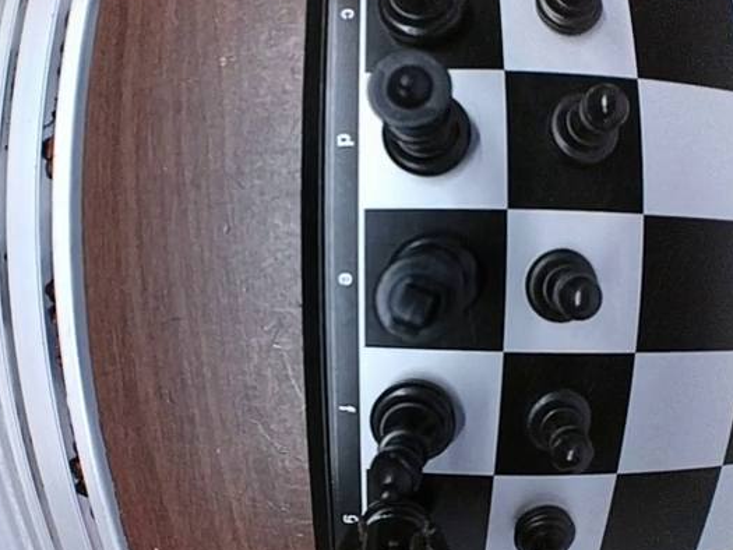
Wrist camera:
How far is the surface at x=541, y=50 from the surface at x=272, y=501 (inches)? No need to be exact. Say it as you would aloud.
six inches
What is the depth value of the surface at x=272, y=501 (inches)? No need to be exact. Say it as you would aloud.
five inches
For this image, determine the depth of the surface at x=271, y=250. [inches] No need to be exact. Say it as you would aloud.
five inches
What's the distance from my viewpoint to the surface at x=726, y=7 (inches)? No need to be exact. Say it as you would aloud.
three inches
